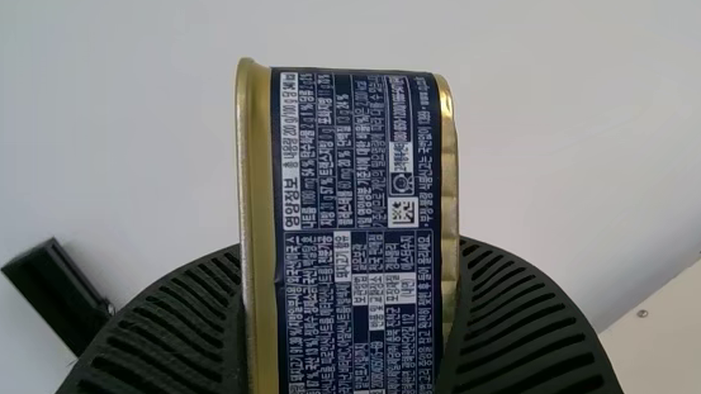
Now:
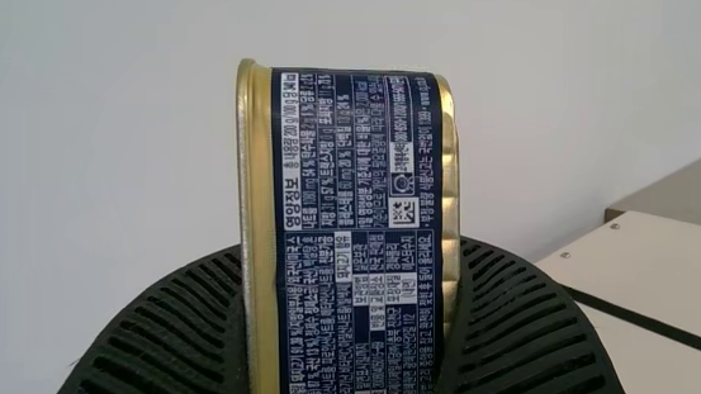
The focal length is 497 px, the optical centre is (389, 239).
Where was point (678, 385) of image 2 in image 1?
out of view
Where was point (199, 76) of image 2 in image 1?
hidden
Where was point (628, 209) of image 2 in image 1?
out of view
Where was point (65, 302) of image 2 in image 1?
hidden
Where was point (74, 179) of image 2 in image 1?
hidden
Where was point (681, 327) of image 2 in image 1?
out of view
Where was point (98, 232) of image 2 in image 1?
hidden
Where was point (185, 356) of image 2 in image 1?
on the gripper
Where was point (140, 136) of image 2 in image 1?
hidden
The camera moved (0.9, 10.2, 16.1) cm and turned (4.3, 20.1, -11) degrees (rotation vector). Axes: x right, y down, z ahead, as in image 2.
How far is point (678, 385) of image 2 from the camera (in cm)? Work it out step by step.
In image 1: out of view, so can't triangulate
Depth ≈ 47.6 cm
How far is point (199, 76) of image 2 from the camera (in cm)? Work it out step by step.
In image 1: hidden, so can't triangulate
Depth ≈ 43.8 cm
